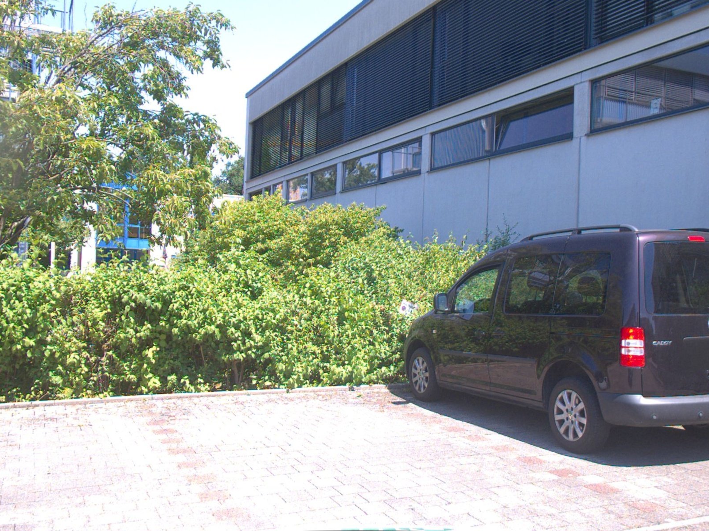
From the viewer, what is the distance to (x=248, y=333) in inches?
341

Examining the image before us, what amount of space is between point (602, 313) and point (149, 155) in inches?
296

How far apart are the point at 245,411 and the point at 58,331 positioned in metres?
2.20

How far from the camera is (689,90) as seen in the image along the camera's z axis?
14.0m

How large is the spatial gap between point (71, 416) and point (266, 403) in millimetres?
2038

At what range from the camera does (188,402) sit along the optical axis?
791 centimetres

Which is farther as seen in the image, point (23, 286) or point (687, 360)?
point (23, 286)

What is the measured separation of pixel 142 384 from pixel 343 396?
92.3 inches

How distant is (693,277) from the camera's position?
682 centimetres

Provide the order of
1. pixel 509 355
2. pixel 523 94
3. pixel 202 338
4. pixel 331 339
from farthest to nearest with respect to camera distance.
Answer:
pixel 523 94, pixel 331 339, pixel 202 338, pixel 509 355

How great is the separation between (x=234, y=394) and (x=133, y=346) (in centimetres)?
127

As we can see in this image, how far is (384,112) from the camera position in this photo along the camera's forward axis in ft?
68.9

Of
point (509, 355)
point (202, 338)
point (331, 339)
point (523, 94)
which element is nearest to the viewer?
point (509, 355)

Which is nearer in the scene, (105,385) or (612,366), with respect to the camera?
(612,366)

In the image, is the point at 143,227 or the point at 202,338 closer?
the point at 202,338

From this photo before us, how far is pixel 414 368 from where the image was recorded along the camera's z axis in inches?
347

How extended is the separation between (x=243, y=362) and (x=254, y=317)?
67cm

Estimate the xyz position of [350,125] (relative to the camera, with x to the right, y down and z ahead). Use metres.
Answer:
(-0.12, -4.34, 23.25)

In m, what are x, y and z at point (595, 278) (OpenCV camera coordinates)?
(2.05, 0.11, 6.07)

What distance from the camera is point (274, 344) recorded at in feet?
28.4

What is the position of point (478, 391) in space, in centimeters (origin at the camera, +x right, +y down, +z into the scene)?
(130, 126, 750)

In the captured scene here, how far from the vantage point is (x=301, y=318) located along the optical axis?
30.4 feet

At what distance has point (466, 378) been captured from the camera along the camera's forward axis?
7.73 m
